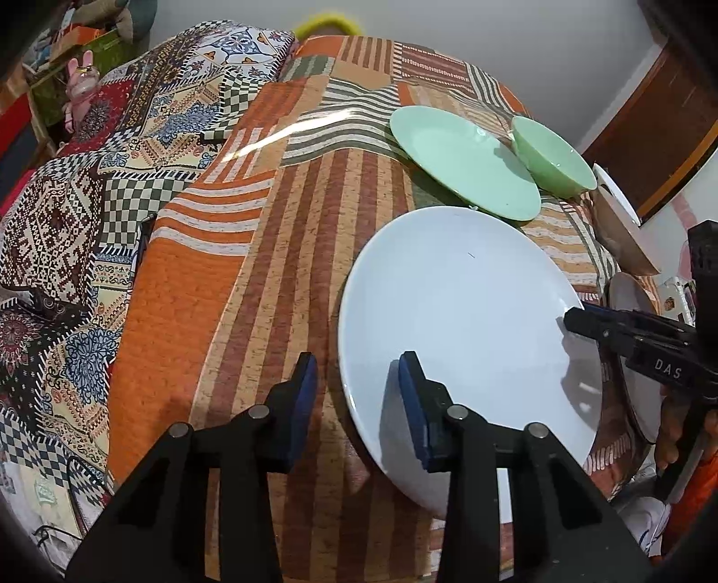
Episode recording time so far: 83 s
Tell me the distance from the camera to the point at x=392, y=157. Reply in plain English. The camera is 21.9 cm from the point at x=392, y=157.
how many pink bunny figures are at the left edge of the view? There is one pink bunny figure.
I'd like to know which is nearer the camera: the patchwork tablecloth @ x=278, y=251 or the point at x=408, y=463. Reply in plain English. The point at x=408, y=463, it seems.
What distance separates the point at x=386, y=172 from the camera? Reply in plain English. Estimated at 20.3 cm.
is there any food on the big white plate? No, it's empty.
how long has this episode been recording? It has been recording for 83 s.
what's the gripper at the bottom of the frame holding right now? Nothing, its jaws are open.
